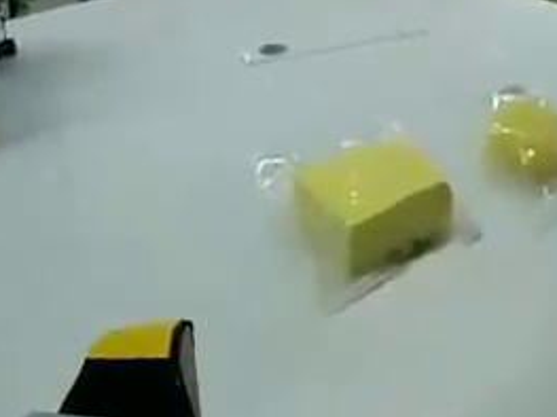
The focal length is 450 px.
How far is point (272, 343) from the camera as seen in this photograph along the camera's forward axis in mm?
246

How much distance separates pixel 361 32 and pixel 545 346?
54.8 cm

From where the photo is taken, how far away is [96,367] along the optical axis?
0.297 ft

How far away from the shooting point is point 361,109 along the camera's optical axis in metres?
0.44

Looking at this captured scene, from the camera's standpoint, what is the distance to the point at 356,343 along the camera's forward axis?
239mm

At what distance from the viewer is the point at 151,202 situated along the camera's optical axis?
35.2cm

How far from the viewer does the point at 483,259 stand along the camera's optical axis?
271 millimetres

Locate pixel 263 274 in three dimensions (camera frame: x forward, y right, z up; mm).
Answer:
(286, -11, -42)

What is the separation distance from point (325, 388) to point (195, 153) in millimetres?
246

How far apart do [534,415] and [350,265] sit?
0.453ft

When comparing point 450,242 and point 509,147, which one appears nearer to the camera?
point 450,242

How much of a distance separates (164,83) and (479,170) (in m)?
0.38

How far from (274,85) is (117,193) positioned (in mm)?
230

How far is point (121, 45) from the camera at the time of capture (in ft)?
2.16

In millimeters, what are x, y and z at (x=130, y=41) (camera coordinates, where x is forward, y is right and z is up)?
(669, -256, 247)

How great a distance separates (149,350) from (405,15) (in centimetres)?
73.6

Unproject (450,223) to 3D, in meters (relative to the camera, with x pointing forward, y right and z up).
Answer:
(0.301, 0.120, -0.012)

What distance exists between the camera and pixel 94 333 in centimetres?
25.8

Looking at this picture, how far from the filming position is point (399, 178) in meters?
0.28

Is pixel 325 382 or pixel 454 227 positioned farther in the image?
pixel 454 227

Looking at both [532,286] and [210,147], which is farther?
[210,147]

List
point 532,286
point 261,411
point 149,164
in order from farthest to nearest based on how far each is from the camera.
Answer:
point 149,164, point 532,286, point 261,411

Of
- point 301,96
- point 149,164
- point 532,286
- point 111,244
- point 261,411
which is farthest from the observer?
point 301,96
